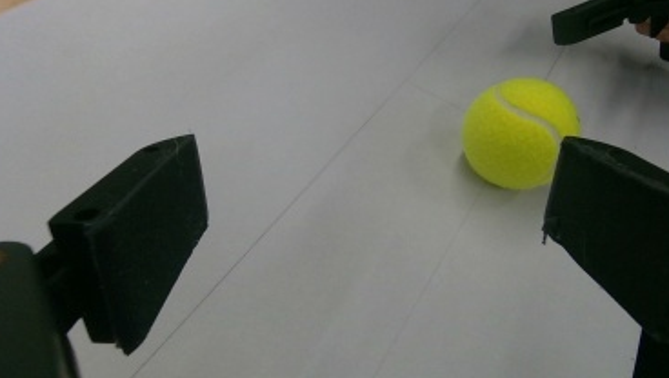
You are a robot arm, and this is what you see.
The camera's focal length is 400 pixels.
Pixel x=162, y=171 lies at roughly 8.2 centimetres from the camera.
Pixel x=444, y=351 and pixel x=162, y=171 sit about 16.9 centimetres from each other.
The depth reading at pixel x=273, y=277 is 21.3 centimetres.
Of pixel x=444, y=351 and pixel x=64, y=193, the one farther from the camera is pixel x=64, y=193.
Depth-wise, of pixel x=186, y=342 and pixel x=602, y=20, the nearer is pixel x=186, y=342.
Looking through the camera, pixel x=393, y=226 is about 23.5 centimetres away.
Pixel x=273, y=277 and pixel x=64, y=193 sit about 13.4 centimetres from each other.
